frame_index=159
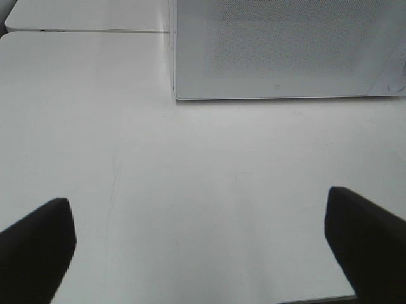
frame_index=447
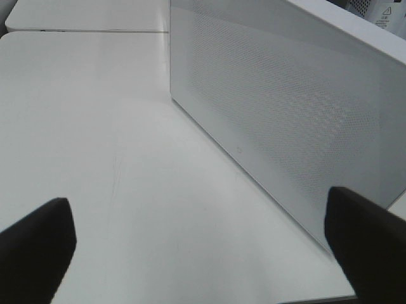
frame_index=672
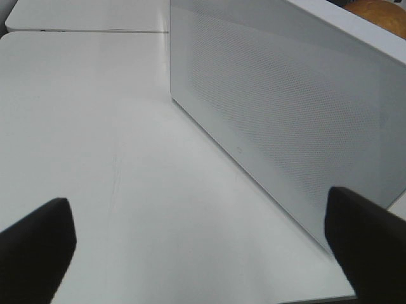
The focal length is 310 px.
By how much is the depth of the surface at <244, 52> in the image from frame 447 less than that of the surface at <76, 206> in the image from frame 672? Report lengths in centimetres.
6.2 cm
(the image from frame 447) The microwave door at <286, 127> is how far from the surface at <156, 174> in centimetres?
around 19.9 cm
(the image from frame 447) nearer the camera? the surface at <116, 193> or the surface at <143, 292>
the surface at <143, 292>
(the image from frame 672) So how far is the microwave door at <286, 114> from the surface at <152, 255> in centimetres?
around 22.4 cm
